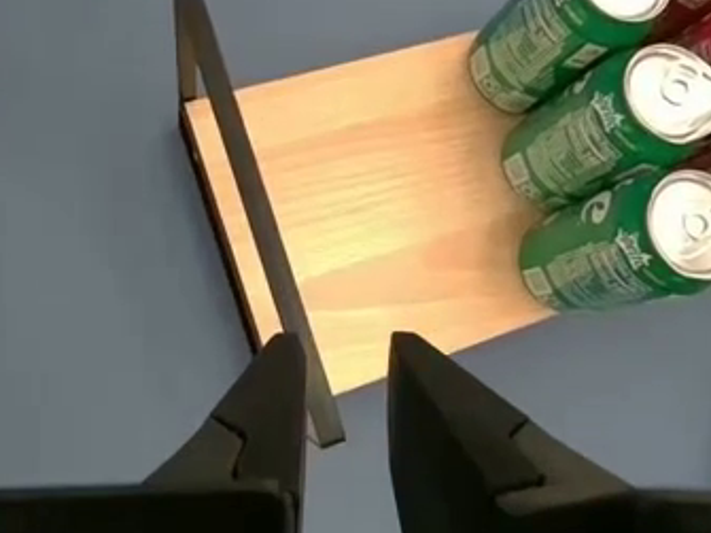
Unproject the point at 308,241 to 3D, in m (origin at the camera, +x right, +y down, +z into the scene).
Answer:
(-0.030, -0.016, 0.420)

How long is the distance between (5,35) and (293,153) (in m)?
0.210

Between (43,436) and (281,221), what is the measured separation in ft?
0.636

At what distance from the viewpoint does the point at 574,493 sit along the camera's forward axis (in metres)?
0.063

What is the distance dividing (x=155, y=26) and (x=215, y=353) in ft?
0.743

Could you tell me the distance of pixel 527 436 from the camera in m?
0.074

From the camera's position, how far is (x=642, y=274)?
1.147ft

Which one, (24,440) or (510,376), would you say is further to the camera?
(510,376)

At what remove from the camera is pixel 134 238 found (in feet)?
1.417

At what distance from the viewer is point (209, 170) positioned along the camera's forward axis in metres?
0.410

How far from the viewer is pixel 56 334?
1.346ft

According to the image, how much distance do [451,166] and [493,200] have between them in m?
0.035

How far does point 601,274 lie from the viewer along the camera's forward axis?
374 millimetres

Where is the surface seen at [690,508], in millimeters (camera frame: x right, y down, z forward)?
(19, 14, 41)

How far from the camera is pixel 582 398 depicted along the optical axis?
50.4 cm

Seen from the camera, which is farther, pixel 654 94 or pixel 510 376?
pixel 510 376

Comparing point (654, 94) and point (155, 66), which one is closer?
point (654, 94)

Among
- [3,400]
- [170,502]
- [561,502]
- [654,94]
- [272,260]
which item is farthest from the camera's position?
[3,400]

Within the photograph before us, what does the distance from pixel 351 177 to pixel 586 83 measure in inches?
5.68

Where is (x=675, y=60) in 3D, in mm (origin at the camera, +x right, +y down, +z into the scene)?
(159, -103, 356)

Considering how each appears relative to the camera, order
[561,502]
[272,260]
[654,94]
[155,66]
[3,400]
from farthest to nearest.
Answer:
1. [155,66]
2. [3,400]
3. [654,94]
4. [272,260]
5. [561,502]

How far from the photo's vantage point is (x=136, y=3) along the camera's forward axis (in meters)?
0.455

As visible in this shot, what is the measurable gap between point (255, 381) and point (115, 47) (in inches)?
16.67
